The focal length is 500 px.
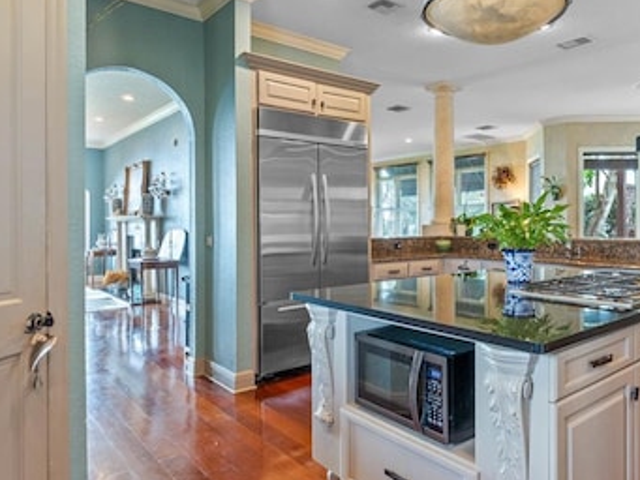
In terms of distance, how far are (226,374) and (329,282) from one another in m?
1.04

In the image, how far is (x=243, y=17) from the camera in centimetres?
376

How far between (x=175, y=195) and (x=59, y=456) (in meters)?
6.20

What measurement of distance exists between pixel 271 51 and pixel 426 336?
342 cm

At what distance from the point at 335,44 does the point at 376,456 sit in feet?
12.7

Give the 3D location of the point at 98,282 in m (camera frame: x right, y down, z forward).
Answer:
(-3.85, 0.74, 9.97)

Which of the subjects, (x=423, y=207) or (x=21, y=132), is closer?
(x=21, y=132)

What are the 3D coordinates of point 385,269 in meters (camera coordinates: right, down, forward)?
(0.71, 0.30, 5.09)

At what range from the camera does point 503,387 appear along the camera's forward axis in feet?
4.63

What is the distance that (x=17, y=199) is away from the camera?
1938 mm

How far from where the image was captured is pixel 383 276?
200 inches

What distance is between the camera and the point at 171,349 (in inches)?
209

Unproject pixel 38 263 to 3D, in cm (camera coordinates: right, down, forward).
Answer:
(-97, 8, 201)

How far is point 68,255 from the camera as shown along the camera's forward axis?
84.5 inches

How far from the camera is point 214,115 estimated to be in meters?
4.08

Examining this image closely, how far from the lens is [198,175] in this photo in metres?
4.20

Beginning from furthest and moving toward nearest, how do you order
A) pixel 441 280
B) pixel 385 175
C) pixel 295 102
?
pixel 385 175 > pixel 295 102 > pixel 441 280

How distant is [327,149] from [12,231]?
8.55 feet

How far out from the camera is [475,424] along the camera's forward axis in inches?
62.1

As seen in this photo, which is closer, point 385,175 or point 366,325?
point 366,325

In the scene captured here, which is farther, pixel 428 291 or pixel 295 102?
pixel 295 102

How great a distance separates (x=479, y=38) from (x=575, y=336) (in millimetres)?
1391

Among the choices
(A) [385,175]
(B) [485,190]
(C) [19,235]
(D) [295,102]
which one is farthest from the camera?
(A) [385,175]
